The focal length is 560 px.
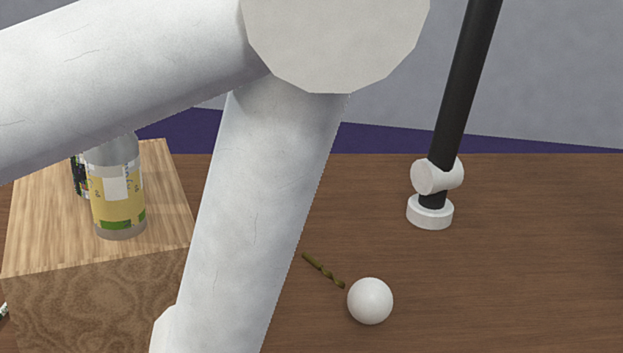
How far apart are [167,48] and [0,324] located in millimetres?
632

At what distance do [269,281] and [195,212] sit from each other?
2.115ft

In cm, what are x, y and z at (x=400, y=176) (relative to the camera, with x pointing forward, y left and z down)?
(116.1, -18.6, 0.1)

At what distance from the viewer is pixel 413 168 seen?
3.218 feet

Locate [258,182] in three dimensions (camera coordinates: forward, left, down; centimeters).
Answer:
(33.7, 3.2, 0.4)

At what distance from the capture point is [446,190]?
978 millimetres

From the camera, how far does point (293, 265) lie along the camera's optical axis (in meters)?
0.883

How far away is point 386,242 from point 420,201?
105 millimetres

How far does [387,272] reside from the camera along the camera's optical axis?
88.2 centimetres

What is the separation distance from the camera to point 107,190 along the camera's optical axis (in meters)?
0.609

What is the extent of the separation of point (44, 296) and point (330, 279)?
1.340 ft

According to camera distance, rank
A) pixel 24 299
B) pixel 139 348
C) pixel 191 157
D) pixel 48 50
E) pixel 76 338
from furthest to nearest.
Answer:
pixel 191 157 > pixel 139 348 > pixel 76 338 > pixel 24 299 > pixel 48 50

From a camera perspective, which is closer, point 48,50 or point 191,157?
point 48,50

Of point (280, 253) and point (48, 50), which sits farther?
point (280, 253)

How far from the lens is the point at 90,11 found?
0.274m

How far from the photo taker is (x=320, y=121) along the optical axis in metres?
0.325

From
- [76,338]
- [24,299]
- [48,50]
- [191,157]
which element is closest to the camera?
[48,50]

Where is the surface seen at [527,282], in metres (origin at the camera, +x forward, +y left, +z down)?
(0.881, -0.341, 0.166)

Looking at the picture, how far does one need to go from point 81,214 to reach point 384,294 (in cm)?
40.1

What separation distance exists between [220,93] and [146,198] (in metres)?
0.456

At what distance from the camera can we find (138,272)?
2.068 ft

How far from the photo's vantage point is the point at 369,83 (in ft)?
0.975
